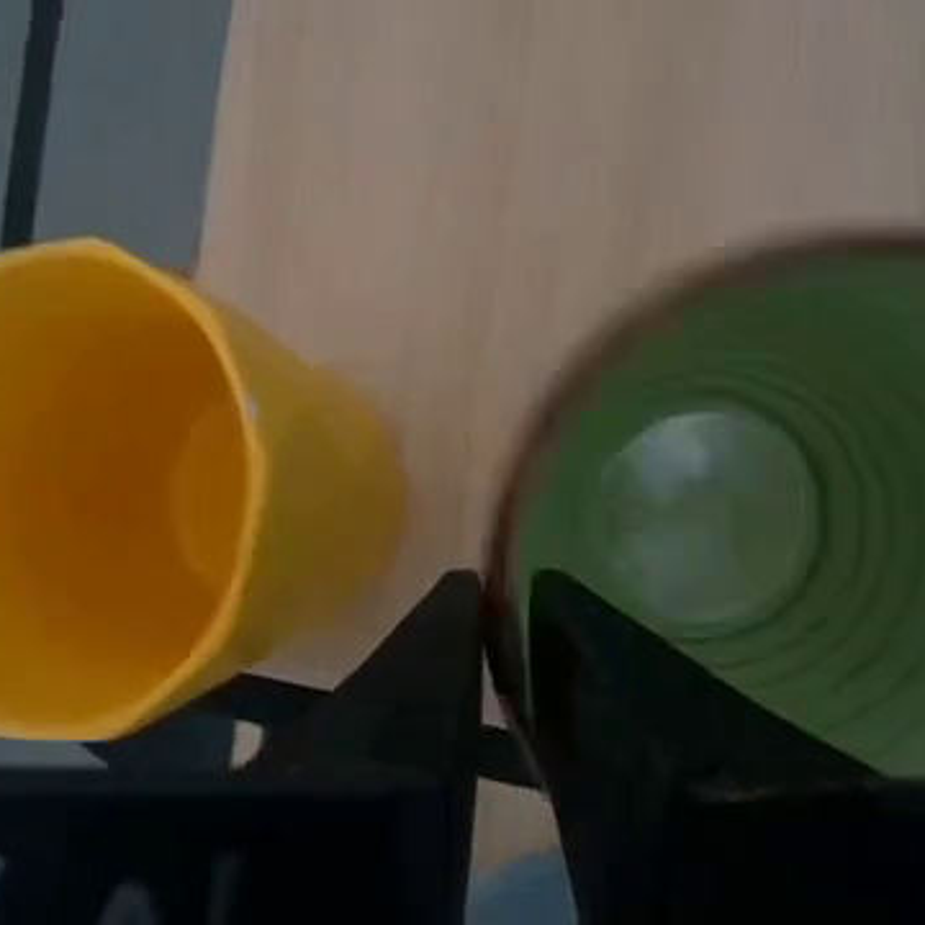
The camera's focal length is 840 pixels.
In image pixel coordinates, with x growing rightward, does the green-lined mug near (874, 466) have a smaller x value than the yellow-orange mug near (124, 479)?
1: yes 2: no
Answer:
2
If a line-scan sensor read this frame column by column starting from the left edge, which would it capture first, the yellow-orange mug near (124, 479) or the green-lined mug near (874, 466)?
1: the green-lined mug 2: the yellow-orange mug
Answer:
2
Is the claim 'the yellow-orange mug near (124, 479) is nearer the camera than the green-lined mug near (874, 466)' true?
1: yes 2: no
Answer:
2
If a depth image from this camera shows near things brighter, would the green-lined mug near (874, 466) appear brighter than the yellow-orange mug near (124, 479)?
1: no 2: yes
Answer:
2
